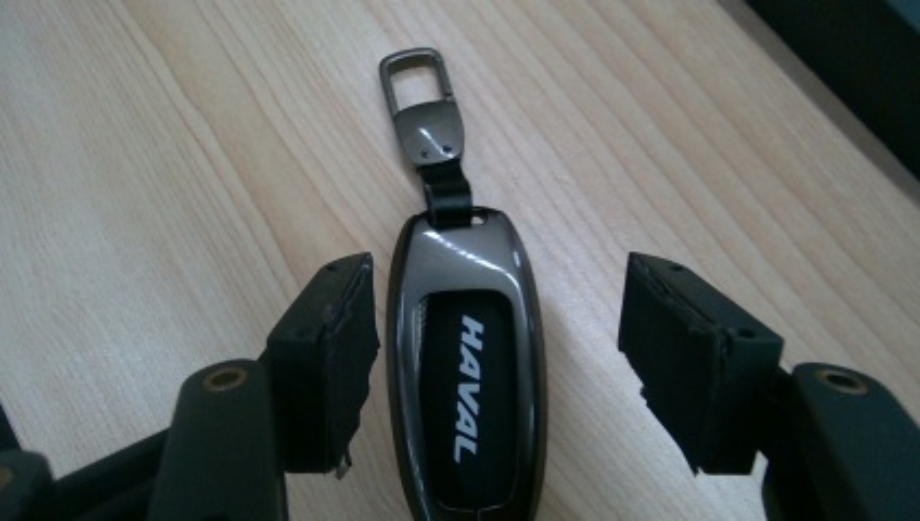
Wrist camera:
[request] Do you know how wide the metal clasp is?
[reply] 0.019 meters.
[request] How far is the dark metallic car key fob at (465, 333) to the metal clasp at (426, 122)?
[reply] 0.065 meters.
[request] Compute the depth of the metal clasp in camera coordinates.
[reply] 0.143 meters.
